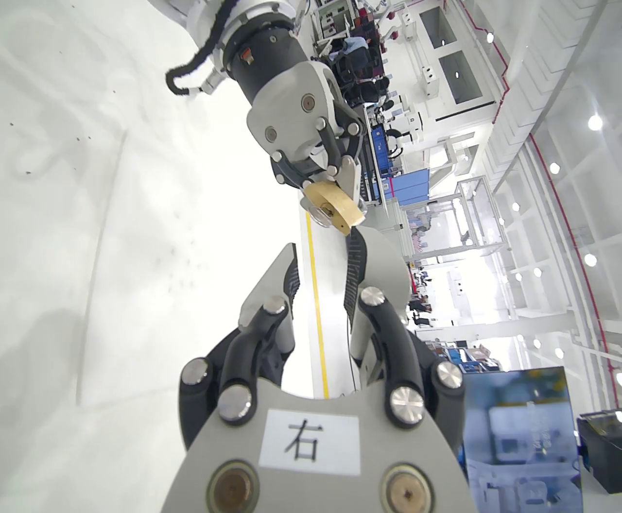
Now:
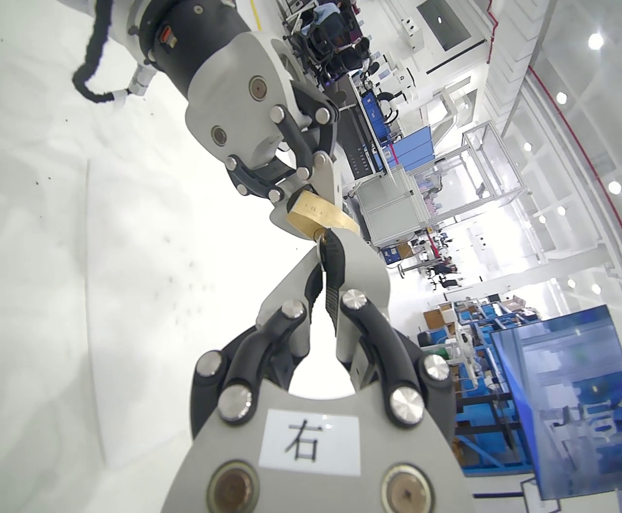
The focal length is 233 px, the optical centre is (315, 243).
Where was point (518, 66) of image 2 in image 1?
[520, 132]
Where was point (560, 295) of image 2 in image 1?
[524, 352]
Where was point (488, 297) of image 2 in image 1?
[456, 342]
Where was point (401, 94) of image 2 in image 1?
[408, 134]
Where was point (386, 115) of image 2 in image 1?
[391, 150]
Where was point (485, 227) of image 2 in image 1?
[464, 273]
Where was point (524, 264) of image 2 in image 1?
[495, 316]
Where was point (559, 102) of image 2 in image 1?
[552, 172]
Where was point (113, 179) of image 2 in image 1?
[143, 151]
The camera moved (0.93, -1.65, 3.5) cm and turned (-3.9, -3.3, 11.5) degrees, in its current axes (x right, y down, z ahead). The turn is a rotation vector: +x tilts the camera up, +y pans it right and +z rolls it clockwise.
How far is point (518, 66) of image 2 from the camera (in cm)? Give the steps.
Match in image 1: (520, 132)
Lens distortion: too large to triangulate
Depth by eye ≈ 399.7 cm
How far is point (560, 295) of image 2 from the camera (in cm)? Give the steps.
Match in image 1: (524, 352)
Lens distortion: too large to triangulate
Depth by eye ≈ 484.8 cm
